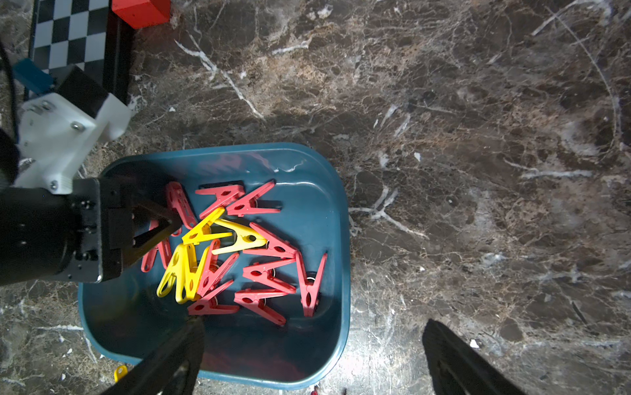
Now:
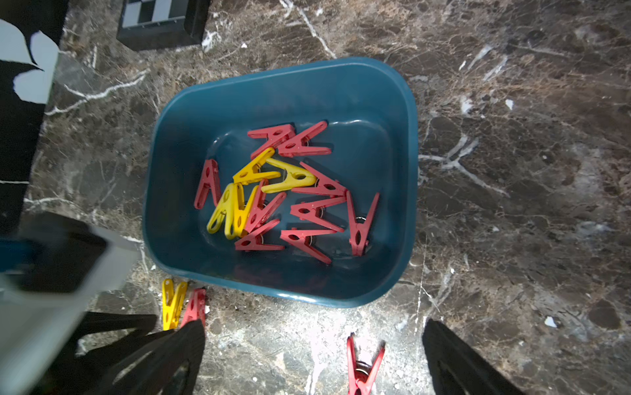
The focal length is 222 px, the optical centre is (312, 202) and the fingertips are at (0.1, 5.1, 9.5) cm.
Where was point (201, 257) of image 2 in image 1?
[151, 332]
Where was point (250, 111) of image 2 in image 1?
[196, 173]
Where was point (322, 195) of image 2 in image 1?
[272, 256]
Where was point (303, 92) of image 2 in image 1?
[246, 162]
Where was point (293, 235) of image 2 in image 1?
[247, 298]
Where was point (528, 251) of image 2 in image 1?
[449, 285]
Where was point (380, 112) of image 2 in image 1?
[319, 178]
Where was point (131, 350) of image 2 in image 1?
out of view
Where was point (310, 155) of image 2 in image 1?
[260, 214]
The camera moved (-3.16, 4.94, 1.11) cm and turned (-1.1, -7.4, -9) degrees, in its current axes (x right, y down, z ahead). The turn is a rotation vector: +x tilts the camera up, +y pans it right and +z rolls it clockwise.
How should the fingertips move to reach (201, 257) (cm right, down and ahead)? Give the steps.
In image 1: (151, 332)
Lens distortion: small, but non-square pixels can throw off triangulation
Depth by eye ≈ 22.6 cm
Right of the camera ≈ -11.3 cm
Down from the camera ≈ 5.2 cm
From the fingertips = (right, down, depth) - fingertips = (-11.3, 5.2, 22.6) - (0.1, 5.1, 9.5) = (-11.4, 0.1, 13.1) cm
Between the fingers? no
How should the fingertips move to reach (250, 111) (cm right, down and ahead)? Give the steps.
In image 1: (196, 173)
Lens distortion: small, but non-square pixels can throw off triangulation
Depth by eye ≈ 24.0 cm
Right of the camera ≈ -6.6 cm
Down from the camera ≈ -9.2 cm
From the fingertips = (right, down, depth) - fingertips = (-6.6, -9.2, 24.0) - (0.1, 5.1, 9.5) = (-6.7, -14.3, 14.5) cm
Between the fingers? no
